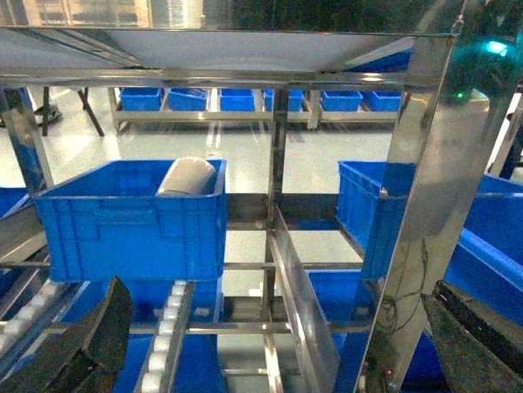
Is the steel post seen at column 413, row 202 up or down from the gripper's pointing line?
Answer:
Down.
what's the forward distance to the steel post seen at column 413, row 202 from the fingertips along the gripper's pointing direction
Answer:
~100 mm.
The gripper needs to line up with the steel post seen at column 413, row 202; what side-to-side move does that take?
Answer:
Right by 82 mm.
